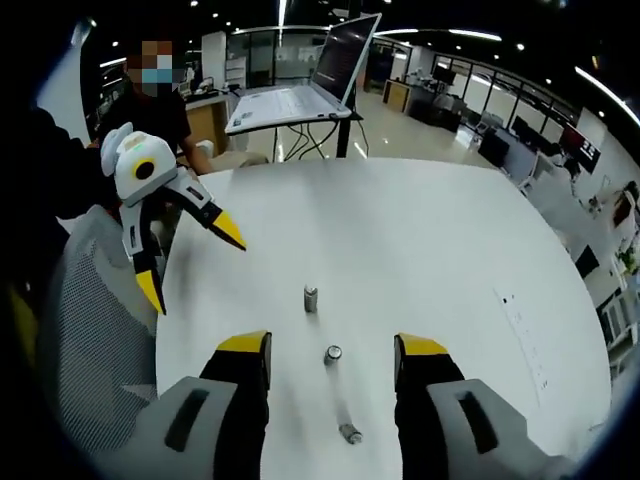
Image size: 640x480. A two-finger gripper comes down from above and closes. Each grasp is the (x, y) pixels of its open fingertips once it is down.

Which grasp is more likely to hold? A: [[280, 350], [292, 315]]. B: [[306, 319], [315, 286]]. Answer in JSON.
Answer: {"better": "B", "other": "misses"}

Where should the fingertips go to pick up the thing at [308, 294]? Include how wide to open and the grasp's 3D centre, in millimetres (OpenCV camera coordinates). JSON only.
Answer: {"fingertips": [[304, 321], [317, 285]], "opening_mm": 55, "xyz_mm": [-22, 75, 264]}

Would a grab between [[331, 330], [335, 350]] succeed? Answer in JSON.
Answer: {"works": false, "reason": "finger_hits_object"}

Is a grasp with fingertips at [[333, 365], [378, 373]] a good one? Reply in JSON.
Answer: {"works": false, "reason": "finger_hits_object"}

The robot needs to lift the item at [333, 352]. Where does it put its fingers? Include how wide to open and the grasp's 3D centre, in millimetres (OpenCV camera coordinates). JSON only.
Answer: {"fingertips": [[318, 356], [347, 353]], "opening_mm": 35, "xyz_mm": [6, 132, 228]}

